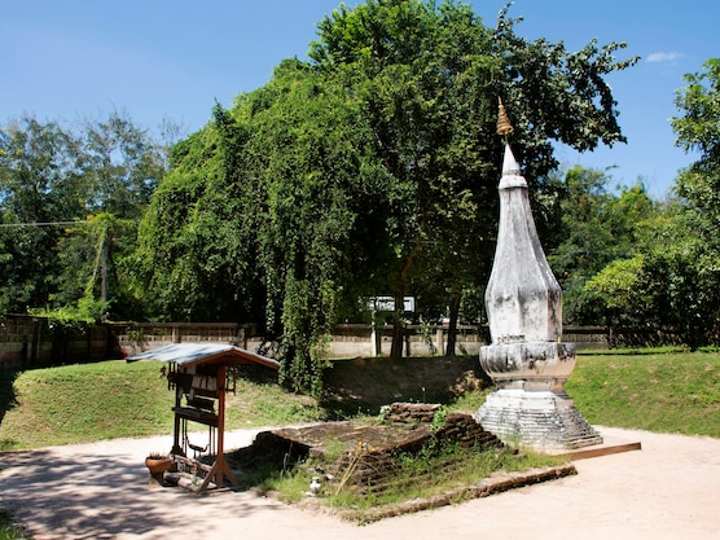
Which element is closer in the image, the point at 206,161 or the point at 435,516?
the point at 435,516

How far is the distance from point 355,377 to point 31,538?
13.9 m

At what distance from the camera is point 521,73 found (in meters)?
19.6

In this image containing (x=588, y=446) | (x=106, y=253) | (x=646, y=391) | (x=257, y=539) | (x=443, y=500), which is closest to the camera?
(x=257, y=539)

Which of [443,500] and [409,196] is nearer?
[443,500]

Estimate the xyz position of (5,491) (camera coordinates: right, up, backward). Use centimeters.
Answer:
(-479, -300, -843)

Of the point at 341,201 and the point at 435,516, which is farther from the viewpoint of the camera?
the point at 341,201

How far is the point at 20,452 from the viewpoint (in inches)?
454

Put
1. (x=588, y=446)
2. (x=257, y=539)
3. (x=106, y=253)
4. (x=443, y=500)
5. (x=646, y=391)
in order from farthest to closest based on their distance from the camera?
(x=106, y=253) → (x=646, y=391) → (x=588, y=446) → (x=443, y=500) → (x=257, y=539)

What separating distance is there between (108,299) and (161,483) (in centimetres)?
1941

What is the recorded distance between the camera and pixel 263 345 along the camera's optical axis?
63.1 ft

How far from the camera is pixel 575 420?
1153 centimetres

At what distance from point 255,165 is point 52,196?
66.4 ft

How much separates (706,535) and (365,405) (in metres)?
12.6

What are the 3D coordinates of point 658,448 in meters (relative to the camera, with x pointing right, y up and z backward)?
(5.79, -3.46, -11.88)

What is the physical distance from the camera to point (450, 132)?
18867 mm

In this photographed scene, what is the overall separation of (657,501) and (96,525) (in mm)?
6758

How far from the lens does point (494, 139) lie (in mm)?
19579

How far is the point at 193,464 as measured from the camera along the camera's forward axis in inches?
346

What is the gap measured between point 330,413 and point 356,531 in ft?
35.6

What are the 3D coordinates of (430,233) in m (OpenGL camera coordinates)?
(2.27, 1.16, -19.78)

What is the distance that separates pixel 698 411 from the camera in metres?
14.2

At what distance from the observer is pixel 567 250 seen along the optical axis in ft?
104
